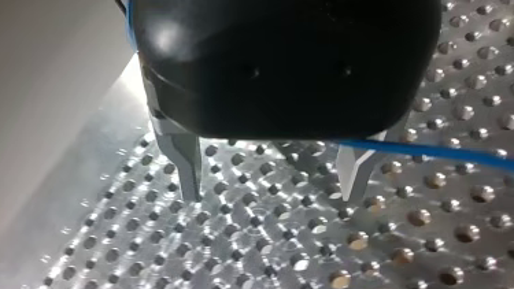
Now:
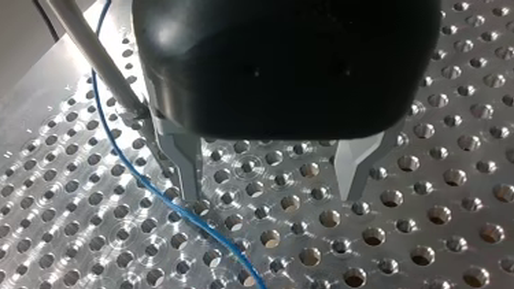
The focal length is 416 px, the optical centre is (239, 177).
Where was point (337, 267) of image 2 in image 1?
[500, 242]
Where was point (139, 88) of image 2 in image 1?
hidden
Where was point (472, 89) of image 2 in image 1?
out of view
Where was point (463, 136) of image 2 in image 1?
out of view
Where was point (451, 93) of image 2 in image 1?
out of view
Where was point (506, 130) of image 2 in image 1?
out of view
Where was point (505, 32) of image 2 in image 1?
out of view
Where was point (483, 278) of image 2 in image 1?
out of view
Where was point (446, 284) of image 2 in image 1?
out of view
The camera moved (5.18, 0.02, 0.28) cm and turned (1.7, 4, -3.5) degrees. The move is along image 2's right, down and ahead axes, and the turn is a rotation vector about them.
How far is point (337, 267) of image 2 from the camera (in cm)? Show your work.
In image 1: (500, 242)
Lens distortion: small
With the camera's turn undone = (500, 242) rotated by (-1.7, -4, 3.5) degrees = (458, 266)
Parallax in x = 458 - 337 = 121 px
Pixels from centre = 458 - 239 = 219 px
Depth = (focal length * move right - pixels from centre * move ahead) / parallax = (416 * 5.18 - 219 * 0.28) / 121 = (2154.88 - 61.32) / 121 = 2093.56 / 121 = 17.3 cm
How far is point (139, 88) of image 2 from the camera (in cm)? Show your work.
In image 1: hidden, so can't triangulate
Depth by eye ~ 26.8 cm
